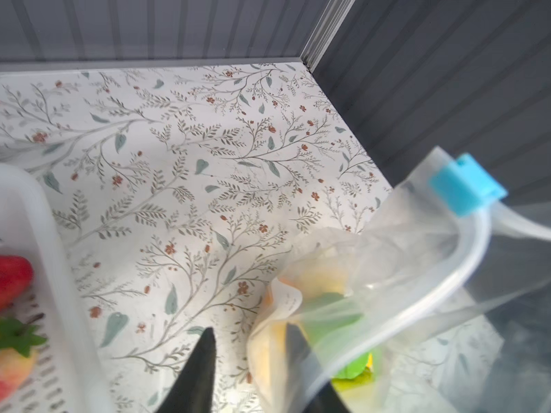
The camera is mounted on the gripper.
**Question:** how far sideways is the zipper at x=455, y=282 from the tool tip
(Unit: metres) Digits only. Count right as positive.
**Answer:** +0.056

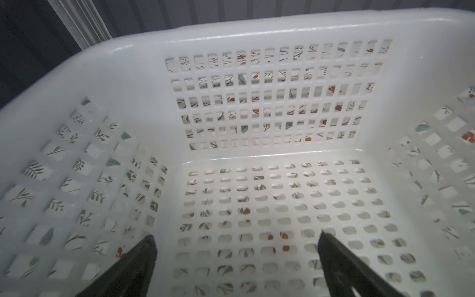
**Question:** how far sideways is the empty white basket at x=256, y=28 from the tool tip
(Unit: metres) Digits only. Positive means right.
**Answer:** +0.017

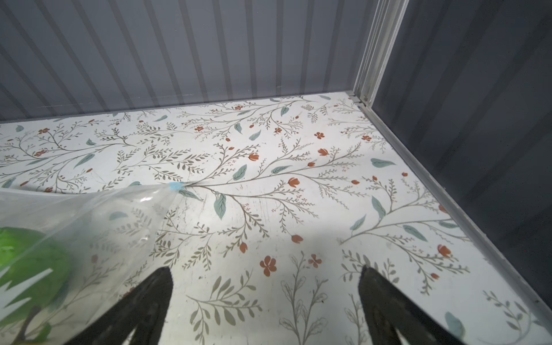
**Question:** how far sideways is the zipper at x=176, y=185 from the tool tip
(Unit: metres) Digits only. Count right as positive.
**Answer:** -0.119

